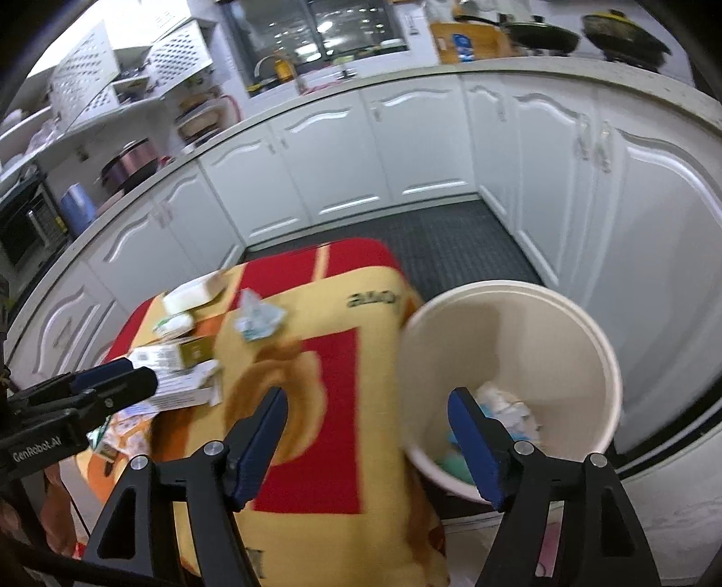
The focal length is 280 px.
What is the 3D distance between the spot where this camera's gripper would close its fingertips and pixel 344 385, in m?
0.089

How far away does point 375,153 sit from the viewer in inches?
45.80

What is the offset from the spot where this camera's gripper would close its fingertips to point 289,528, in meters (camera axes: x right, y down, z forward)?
(-0.052, 0.106, 0.017)

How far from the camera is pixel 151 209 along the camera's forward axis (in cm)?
83.3

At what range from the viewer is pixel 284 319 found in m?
0.288

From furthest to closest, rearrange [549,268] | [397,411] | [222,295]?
[549,268], [222,295], [397,411]

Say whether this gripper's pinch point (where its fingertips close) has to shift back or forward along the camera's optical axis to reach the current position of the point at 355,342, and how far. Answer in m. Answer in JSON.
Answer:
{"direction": "forward", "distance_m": 0.113}

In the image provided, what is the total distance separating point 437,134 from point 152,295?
141.6cm

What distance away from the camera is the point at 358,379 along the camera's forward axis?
8.53 inches

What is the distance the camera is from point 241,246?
1523 mm

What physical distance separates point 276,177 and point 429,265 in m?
0.893

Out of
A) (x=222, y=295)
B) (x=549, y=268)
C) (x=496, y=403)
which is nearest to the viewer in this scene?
(x=222, y=295)

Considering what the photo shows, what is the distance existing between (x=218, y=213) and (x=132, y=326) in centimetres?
112.9

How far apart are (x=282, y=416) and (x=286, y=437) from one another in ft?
0.366

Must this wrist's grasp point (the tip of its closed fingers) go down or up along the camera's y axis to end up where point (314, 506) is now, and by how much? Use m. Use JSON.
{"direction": "down", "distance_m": 0.089}

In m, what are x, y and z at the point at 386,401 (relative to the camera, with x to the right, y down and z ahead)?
(0.017, 0.061, 0.203)

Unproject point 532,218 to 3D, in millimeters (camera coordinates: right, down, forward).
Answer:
(561, -338, 760)

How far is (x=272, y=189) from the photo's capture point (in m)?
1.297

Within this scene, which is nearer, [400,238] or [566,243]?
[566,243]

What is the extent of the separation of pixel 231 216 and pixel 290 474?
5.191ft

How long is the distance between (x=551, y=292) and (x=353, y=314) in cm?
24.8

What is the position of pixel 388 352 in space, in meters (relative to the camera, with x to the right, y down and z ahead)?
(0.021, 0.027, 0.232)

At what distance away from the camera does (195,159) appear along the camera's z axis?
109.0 cm

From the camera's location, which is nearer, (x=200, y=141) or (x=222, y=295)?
(x=222, y=295)

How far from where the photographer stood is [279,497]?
6.45 inches

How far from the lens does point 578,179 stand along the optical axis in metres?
0.430

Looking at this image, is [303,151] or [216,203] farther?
[216,203]
